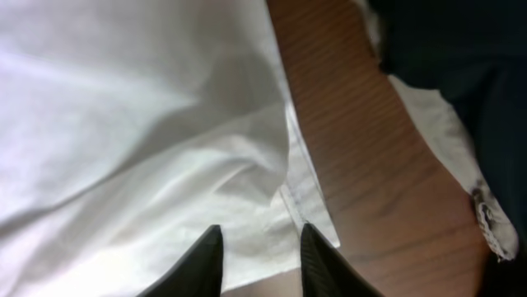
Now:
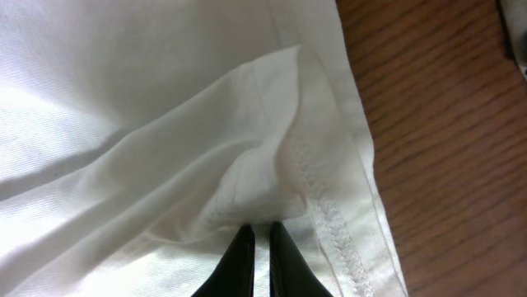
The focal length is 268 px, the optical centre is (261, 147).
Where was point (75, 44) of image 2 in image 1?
[120, 50]
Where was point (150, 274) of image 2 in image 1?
[165, 188]
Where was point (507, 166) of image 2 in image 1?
[378, 120]
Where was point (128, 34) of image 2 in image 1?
[151, 43]
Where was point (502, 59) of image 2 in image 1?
[370, 57]
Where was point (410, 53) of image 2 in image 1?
[316, 53]
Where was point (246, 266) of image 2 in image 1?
on the gripper
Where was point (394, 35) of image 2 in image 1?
[307, 43]
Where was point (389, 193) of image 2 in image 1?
[308, 137]
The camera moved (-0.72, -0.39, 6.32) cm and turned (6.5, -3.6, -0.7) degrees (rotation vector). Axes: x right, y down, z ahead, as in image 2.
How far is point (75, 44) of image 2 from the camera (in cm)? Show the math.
Same point in image 1: (120, 50)
Lens distortion: small
With the camera's turn undone = (120, 50) rotated by (-6.5, 3.6, 0.7) degrees = (146, 84)
Disparity in x = 146 − 75 = 71 px
Pixels from centre = 146 − 261 = -115 px
Depth = (focal length × move right − pixels from centre × move ahead) / disparity = (268 × (-0.72) − (-115) × 6.32) / 71 = (-192.96 − (-726.8)) / 71 = 533.84 / 71 = 7.5 cm
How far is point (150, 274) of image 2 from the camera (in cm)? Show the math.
Same point in image 1: (165, 188)
Lens distortion: small
With the camera's turn undone = (165, 188) rotated by (-6.5, 3.6, 0.7) degrees = (181, 218)
Disparity in y = 218 − 274 = -56 px
Pixels from centre = 218 − 147 = 71 px
Depth = (focal length × move down − pixels from centre × move ahead) / disparity = (268 × (-0.39) − 71 × 6.32) / (-56) = (-104.52 − 448.72) / (-56) = -553.24 / (-56) = 9.9 cm
